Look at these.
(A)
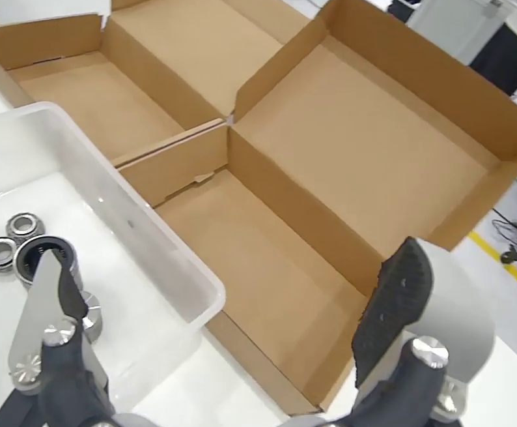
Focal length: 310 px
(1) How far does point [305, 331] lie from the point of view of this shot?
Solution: Around 379 mm.
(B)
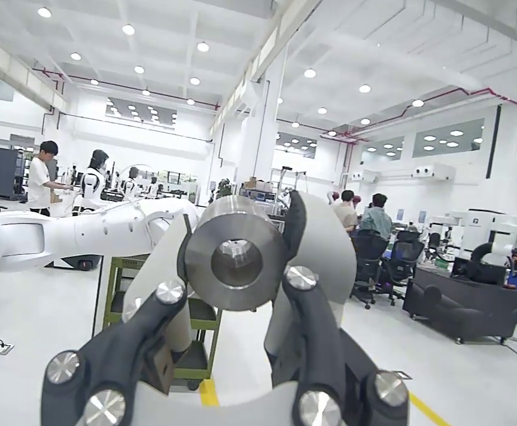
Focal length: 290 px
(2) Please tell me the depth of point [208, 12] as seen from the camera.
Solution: Around 3848 mm.
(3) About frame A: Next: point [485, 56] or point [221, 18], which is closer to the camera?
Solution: Point [221, 18].
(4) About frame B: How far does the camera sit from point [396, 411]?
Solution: Around 66 mm.
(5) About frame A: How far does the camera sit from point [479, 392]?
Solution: Around 412 mm.
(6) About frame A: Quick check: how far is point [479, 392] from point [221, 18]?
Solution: Around 723 mm.
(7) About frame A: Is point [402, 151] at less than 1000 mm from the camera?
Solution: Yes.
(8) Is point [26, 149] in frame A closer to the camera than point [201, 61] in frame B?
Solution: Yes.
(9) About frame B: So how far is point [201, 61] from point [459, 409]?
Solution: Around 5819 mm.
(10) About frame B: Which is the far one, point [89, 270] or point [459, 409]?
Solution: Point [89, 270].
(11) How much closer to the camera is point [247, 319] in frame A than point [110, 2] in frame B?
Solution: 3374 mm.
